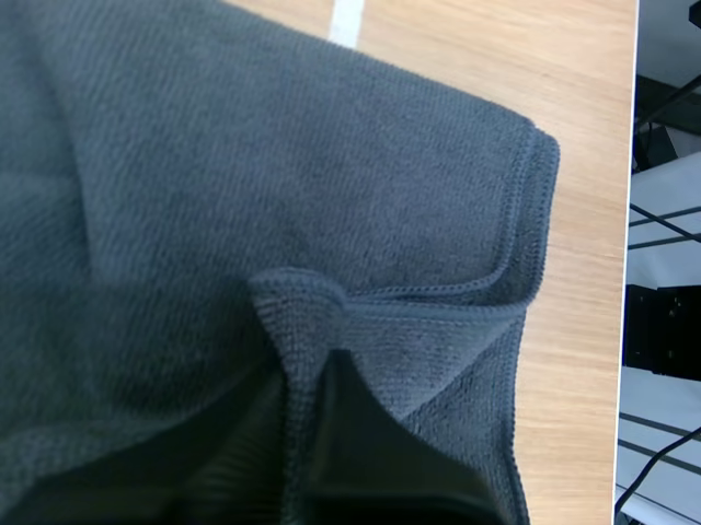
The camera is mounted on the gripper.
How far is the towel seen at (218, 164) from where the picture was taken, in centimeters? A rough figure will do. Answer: Approximately 14 centimeters.
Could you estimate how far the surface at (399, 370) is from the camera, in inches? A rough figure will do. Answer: Approximately 5 inches.
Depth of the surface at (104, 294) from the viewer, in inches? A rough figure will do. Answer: Approximately 5 inches.
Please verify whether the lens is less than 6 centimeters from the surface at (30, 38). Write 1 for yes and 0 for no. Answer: 0
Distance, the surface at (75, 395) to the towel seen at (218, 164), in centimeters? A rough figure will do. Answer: Approximately 8 centimeters.
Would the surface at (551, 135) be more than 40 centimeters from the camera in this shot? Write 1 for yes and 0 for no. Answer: 0
